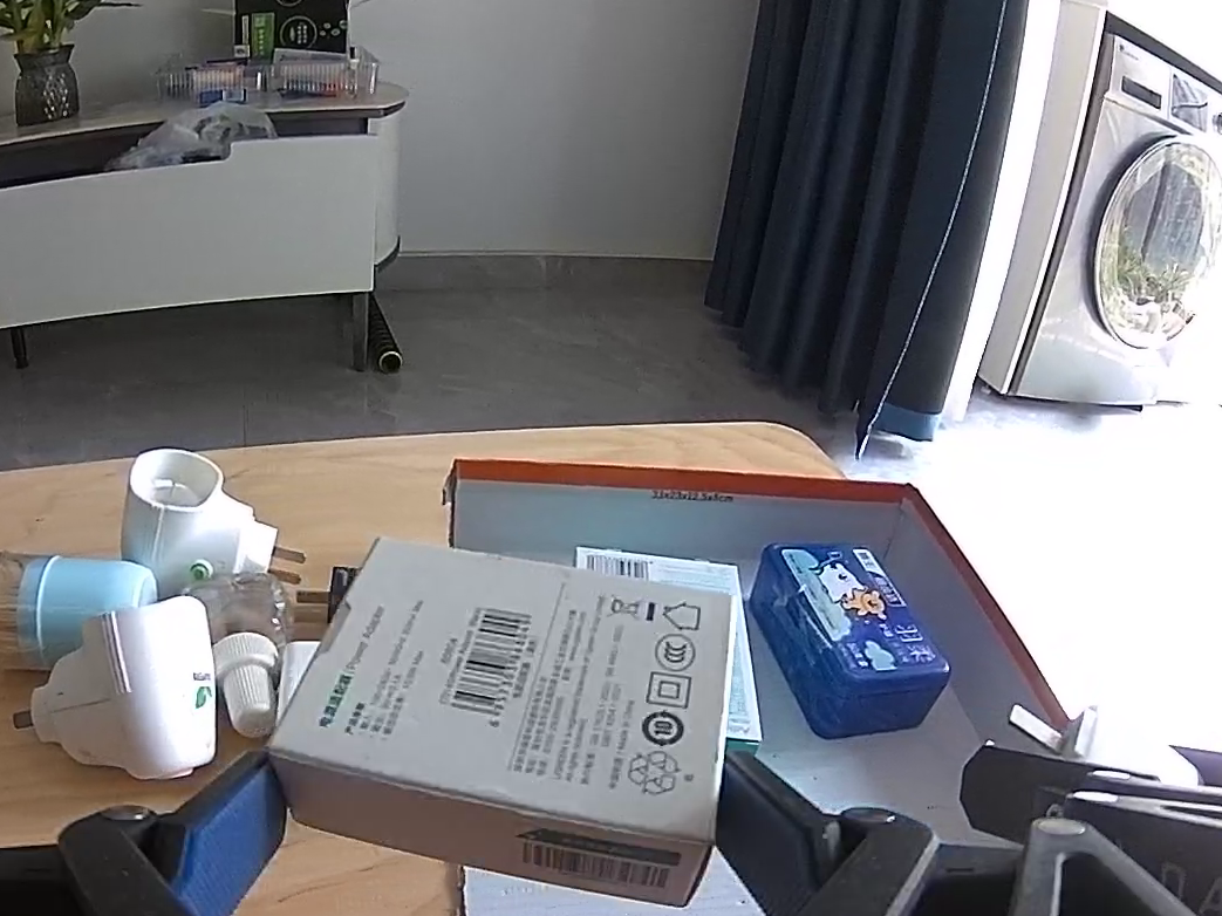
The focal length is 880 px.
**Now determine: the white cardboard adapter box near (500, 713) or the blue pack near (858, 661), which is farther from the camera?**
The farther one is the blue pack.

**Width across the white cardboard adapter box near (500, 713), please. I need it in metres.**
Maybe 0.070 m.

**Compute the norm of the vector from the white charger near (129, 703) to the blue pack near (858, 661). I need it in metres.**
Around 0.257 m, point to point.

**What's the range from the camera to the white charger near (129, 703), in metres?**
It's about 0.255 m away.

